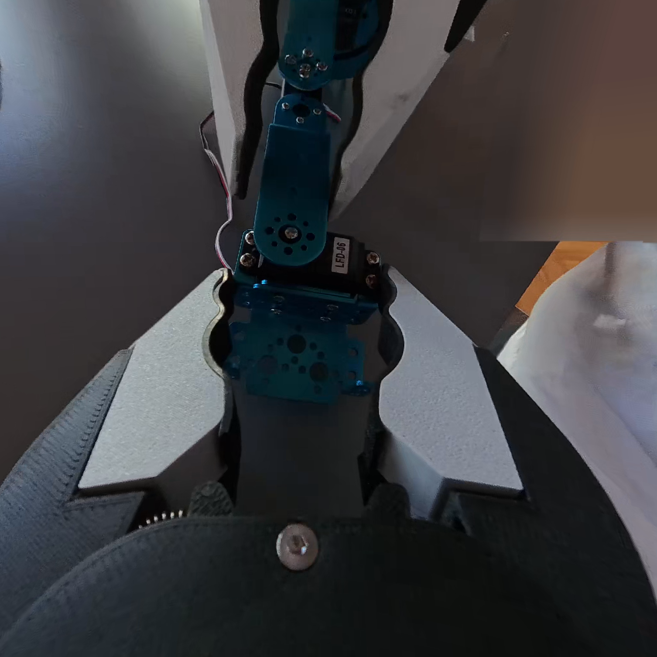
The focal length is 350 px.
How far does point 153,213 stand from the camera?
0.592ft

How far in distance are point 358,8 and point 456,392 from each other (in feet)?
0.569

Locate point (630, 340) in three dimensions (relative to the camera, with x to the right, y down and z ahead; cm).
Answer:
(16.9, 0.6, 21.0)

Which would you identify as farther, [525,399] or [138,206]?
[138,206]

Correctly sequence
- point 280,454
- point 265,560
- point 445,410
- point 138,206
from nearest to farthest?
point 265,560 < point 445,410 < point 280,454 < point 138,206

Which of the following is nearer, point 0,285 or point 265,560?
point 265,560

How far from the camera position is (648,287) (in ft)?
0.692

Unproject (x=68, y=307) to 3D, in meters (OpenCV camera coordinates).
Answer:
(-0.116, -0.009, 0.149)

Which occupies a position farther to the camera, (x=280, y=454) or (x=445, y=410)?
(x=280, y=454)

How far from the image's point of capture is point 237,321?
0.162 metres

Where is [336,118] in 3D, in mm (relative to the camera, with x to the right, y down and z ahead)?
(5, -154, 246)

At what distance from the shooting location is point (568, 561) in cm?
5.7

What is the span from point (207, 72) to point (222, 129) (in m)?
0.181

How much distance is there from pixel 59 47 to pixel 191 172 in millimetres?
151

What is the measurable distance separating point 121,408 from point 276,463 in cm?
8.0

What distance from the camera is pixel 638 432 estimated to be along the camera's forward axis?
0.196m

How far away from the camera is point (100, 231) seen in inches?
6.63

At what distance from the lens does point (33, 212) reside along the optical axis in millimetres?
165

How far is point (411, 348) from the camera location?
93 mm

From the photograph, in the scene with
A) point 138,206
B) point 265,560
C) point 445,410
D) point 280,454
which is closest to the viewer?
point 265,560

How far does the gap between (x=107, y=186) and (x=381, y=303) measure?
164mm

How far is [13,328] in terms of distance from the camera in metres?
0.141

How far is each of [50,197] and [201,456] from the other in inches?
7.21
